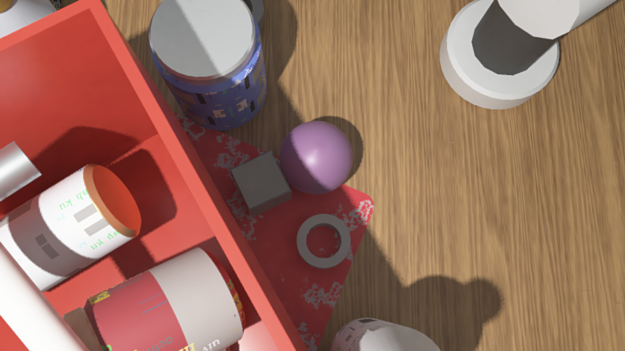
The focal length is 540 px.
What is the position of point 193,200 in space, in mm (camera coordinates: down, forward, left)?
(24, 504, 112)

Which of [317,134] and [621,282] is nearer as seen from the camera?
[317,134]

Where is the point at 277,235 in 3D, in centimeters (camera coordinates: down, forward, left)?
(5.6, 50.3, 3.3)

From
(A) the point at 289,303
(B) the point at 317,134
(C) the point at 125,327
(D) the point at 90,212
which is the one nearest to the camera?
(C) the point at 125,327

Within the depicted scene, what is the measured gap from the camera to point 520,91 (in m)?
0.51

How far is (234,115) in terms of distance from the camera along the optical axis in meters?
0.49

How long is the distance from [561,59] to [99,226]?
0.47 m

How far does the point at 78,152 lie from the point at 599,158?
491mm

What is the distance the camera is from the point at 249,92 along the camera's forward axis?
46.1cm

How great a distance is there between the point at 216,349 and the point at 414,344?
15.2 centimetres

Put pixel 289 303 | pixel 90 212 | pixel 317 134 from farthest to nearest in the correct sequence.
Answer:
pixel 289 303 → pixel 317 134 → pixel 90 212

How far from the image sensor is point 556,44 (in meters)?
0.52

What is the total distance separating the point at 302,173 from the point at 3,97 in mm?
227

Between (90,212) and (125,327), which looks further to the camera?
(90,212)

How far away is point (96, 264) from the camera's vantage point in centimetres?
48.8

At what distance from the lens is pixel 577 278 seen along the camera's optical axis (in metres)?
0.50

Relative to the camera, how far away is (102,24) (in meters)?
0.31

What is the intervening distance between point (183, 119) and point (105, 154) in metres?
0.08

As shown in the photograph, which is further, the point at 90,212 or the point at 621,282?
the point at 621,282

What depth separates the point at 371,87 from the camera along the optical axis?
1.769ft

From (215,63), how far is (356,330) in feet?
0.75

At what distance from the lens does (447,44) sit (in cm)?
51.8

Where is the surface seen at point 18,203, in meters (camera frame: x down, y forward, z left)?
(0.026, 0.490, 0.269)
